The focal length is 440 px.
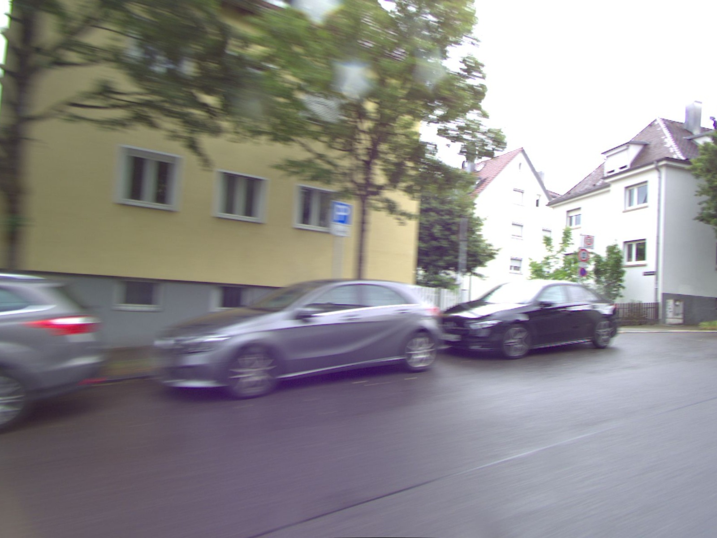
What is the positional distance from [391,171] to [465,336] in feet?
14.0

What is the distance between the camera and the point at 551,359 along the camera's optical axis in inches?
297

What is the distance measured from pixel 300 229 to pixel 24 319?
25.2 feet

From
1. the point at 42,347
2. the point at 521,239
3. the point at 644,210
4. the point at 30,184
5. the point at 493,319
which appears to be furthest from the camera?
the point at 521,239

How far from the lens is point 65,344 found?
469 cm

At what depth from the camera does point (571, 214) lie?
28.3 metres

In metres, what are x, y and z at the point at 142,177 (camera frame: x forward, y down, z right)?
(12.57, -2.41, -5.92)

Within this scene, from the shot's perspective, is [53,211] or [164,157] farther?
[164,157]

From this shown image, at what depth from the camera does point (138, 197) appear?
12536mm

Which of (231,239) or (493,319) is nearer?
(493,319)

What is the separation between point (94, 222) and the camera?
9755mm

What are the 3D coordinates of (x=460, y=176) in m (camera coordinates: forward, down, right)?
(10.38, -2.10, 2.43)

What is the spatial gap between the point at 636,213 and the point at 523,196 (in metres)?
16.1

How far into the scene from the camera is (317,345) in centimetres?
593

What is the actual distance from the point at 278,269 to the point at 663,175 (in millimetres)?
19297

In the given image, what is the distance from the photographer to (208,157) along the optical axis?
10791 millimetres

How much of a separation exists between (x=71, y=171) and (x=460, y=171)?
8.41 meters

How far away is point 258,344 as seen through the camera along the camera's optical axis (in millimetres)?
5692

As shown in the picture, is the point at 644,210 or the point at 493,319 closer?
the point at 493,319

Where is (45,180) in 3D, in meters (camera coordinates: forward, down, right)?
(9.40, -1.72, -6.34)

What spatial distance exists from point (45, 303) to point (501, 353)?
681cm

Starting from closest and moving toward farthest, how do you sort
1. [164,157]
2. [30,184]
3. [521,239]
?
[30,184], [164,157], [521,239]

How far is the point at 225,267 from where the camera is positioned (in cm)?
1095
